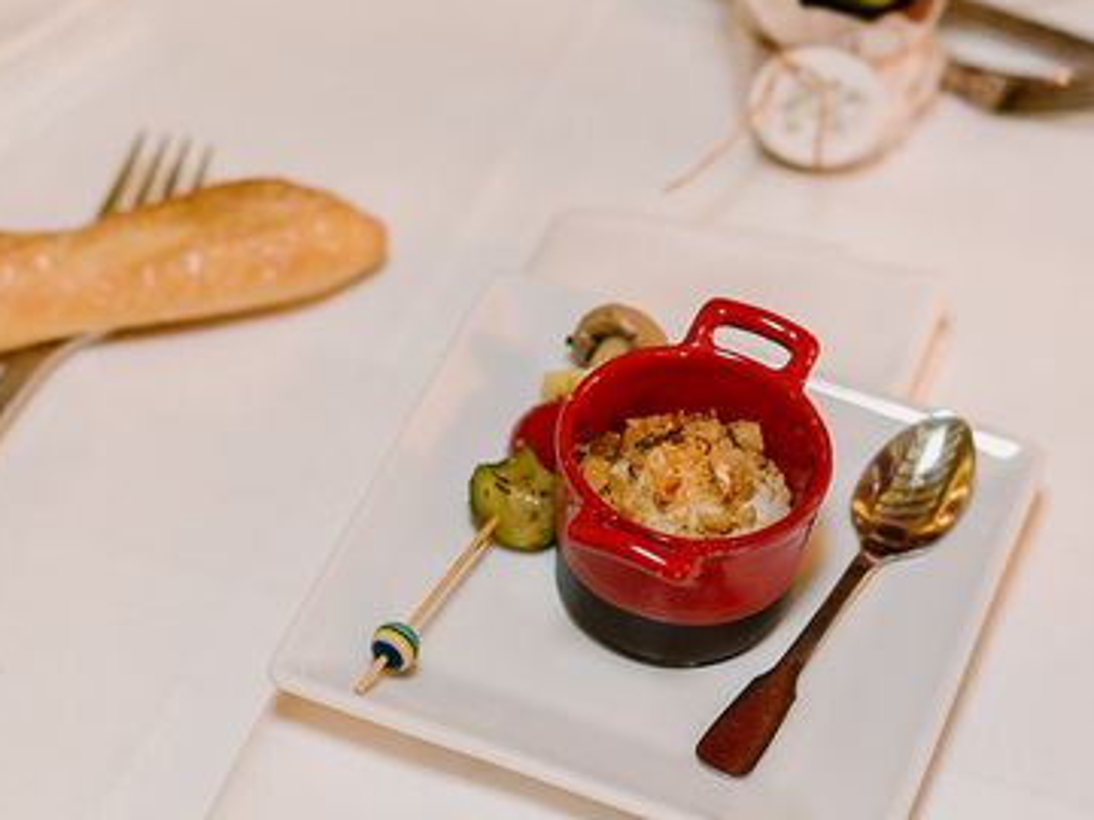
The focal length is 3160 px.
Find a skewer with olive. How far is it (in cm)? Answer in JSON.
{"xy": [518, 481], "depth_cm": 73.2}
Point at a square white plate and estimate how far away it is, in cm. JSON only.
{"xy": [612, 697], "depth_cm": 71.2}
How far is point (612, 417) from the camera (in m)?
0.73
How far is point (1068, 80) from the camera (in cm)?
88.8
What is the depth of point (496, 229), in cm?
86.4
